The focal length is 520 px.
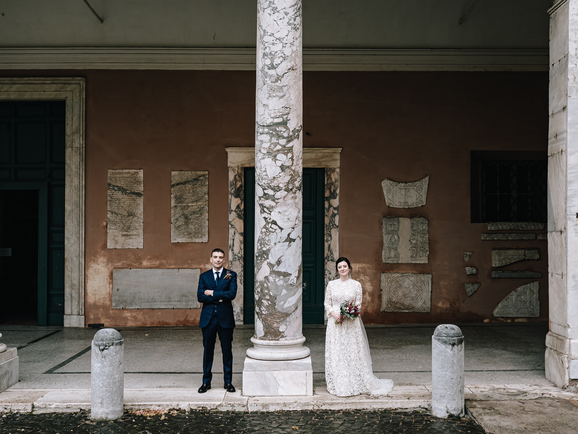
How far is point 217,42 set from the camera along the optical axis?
9.13 metres

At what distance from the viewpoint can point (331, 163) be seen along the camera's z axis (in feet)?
30.1

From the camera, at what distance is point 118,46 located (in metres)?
9.11

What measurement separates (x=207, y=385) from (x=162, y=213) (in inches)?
176

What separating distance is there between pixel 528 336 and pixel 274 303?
4.83m

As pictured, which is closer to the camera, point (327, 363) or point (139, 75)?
point (327, 363)

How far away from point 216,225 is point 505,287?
525 centimetres

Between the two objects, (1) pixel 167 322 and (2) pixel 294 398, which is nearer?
(2) pixel 294 398

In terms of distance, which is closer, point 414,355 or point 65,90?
point 414,355

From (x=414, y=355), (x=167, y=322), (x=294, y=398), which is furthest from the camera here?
(x=167, y=322)

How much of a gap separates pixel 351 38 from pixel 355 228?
3367mm

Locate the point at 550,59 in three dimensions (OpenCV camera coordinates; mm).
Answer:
(2941, -1772, 5811)

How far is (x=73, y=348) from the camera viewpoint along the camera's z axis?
24.4 feet

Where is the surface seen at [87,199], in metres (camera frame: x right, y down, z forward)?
(-3.57, -0.30, 9.12)

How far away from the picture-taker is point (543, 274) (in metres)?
9.17

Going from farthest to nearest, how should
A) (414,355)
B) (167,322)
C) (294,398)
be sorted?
(167,322) → (414,355) → (294,398)

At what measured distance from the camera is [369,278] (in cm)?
916

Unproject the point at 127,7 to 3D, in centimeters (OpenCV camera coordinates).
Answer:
(-283, -366, 902)

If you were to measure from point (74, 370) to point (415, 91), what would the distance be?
706 centimetres

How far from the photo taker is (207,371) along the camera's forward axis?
528 cm

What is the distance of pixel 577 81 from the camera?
17.7 feet

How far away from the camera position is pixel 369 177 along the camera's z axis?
923 centimetres

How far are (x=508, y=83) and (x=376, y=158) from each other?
2.78m
